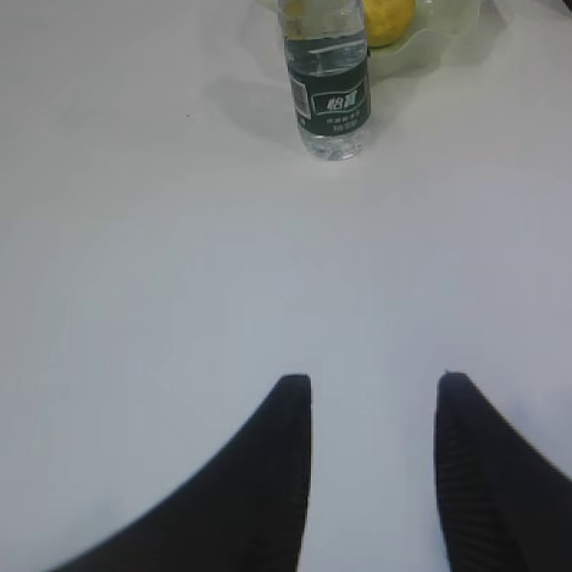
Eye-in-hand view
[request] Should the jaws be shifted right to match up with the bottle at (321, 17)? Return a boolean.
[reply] false
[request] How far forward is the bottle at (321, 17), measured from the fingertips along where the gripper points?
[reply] roughly 12.5 in
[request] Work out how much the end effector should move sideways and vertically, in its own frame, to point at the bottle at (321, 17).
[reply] 1.2 in to the left, 3.1 in up
